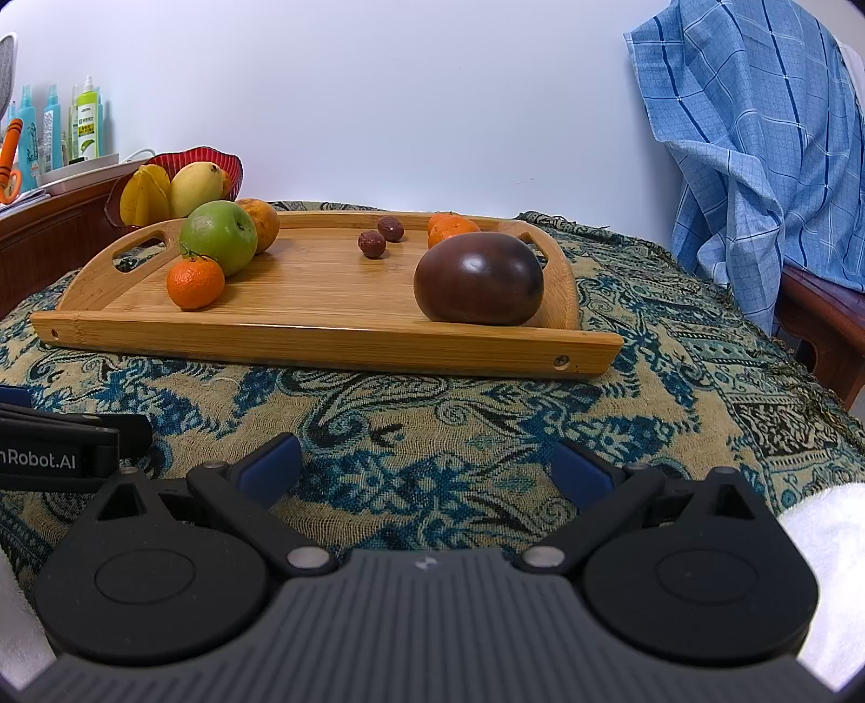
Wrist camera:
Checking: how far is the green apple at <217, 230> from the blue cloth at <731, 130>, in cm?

About 72.3 centimetres.

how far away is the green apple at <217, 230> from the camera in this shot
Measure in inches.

About 9.4 inches.

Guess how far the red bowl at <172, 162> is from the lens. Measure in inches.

About 20.8 inches.

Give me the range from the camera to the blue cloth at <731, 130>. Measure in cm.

About 44.7 centimetres.

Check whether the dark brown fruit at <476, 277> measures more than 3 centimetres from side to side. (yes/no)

Yes.

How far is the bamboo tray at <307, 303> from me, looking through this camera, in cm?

About 24.5 centimetres.

